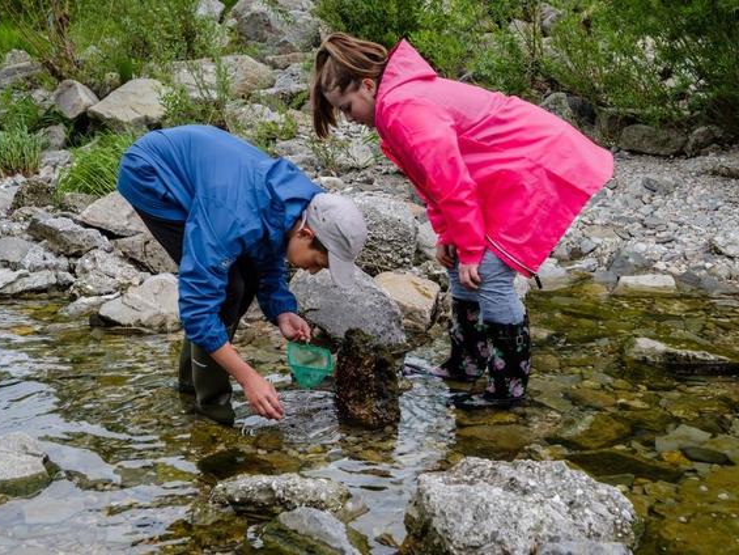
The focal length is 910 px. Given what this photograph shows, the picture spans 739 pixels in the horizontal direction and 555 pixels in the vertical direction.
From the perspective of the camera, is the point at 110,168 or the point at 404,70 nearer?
the point at 404,70

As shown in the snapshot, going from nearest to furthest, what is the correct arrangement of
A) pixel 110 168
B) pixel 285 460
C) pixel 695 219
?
pixel 285 460, pixel 695 219, pixel 110 168

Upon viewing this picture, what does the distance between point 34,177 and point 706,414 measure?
616cm

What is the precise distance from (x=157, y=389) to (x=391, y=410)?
1148 mm

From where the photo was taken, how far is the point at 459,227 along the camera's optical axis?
347cm

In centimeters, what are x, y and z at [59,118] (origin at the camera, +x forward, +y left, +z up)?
(958, 328, 168)

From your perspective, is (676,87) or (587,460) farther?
(676,87)

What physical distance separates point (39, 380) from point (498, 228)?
229cm

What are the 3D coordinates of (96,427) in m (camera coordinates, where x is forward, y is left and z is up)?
(3.72, 1.12, -0.61)

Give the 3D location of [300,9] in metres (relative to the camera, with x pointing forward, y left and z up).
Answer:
(13.68, 1.04, 4.03)

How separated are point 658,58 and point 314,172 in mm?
2885

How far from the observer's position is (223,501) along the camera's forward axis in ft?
9.91

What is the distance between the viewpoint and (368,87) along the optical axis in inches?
139

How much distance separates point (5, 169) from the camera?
8.58 meters

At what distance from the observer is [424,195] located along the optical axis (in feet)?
12.2

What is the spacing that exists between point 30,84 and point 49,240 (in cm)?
502

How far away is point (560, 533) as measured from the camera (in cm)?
262

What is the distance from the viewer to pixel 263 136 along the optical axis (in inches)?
312

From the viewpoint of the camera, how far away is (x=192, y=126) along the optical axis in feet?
11.9

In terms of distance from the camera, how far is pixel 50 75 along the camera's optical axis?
1026 cm

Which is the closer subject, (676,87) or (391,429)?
(391,429)

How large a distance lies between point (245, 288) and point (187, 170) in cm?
53

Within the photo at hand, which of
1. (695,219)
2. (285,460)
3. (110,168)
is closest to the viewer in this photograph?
(285,460)
